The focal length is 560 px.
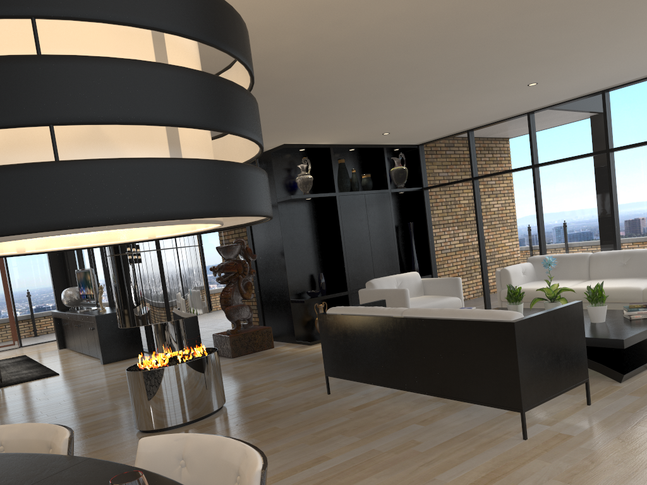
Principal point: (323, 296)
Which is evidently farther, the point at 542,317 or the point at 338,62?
the point at 338,62

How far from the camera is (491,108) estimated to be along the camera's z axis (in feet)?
22.4

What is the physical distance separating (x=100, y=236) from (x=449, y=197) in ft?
27.4

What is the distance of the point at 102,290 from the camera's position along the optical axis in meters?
8.69

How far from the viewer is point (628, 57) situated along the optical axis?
524 centimetres

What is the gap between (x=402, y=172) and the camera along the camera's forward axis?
877 centimetres

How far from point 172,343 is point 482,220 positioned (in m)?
5.27

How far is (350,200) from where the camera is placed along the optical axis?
26.5ft

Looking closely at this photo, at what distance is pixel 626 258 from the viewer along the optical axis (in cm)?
637

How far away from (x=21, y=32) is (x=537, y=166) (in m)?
7.62

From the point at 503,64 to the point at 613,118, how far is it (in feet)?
7.98

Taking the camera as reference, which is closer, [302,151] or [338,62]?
[338,62]

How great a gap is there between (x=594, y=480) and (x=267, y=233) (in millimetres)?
5957

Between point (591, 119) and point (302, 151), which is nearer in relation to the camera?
point (591, 119)

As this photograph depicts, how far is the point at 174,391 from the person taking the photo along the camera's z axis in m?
4.60

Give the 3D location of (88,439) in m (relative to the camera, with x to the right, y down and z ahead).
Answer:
(-1.95, 1.20, 4.64)

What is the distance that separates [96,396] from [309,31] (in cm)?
454

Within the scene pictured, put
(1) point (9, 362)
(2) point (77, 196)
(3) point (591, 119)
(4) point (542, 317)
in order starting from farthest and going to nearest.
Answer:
1. (1) point (9, 362)
2. (3) point (591, 119)
3. (4) point (542, 317)
4. (2) point (77, 196)

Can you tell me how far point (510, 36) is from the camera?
13.8 feet

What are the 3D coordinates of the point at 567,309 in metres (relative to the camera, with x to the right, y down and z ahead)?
(1.65, 0.09, 3.76)

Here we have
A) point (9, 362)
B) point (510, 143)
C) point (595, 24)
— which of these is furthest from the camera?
point (9, 362)

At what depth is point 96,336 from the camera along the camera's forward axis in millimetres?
8301

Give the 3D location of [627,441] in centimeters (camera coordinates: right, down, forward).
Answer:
(178, 85, 326)
